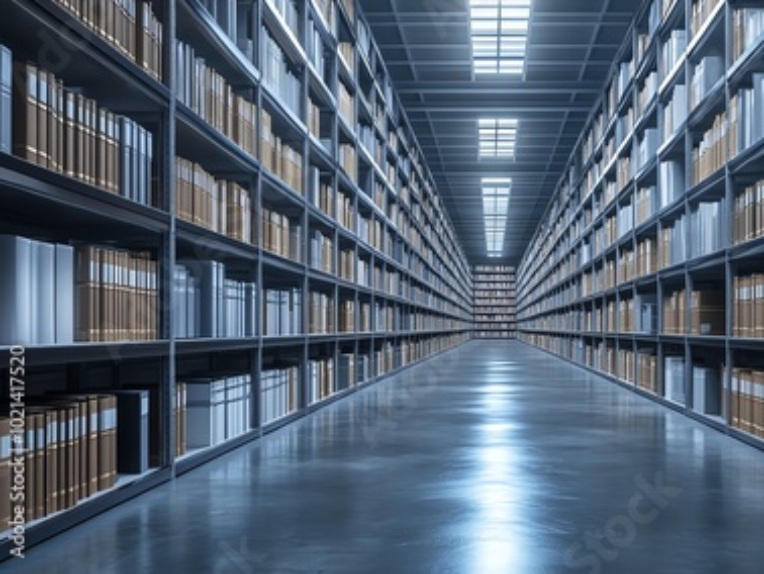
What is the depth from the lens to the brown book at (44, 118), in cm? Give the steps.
Edge pixels: (44, 69), (45, 166)
Real span across the view ≈ 35.7 cm
Apparent span = √((45 - 44)² + (166 - 69)²) = 97 px
Focal length ≈ 840 px
Distance from the camera = focal length × real span / apparent span = 840 × 35.7 / 97 = 309.2 cm
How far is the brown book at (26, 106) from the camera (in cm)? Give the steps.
Edge pixels: (25, 63), (25, 160)
Real span across the view ≈ 34.1 cm
Apparent span = 160 - 63 = 97 px
Distance from the camera = focal length × real span / apparent span = 840 × 34.1 / 97 = 295.3 cm
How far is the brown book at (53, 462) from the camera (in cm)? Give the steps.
Edge pixels: (52, 410), (53, 513)
Real span across the view ≈ 37.8 cm
Apparent span = √((53 - 52)² + (513 - 410)²) = 103 px
Distance from the camera = focal length × real span / apparent span = 840 × 37.8 / 103 = 308.3 cm
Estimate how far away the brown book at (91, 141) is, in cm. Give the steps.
Edge pixels: (91, 100), (90, 184)
Real span across the view ≈ 34.8 cm
Apparent span = √((91 - 90)² + (184 - 100)²) = 84 px
Distance from the camera = focal length × real span / apparent span = 840 × 34.8 / 84 = 348.0 cm
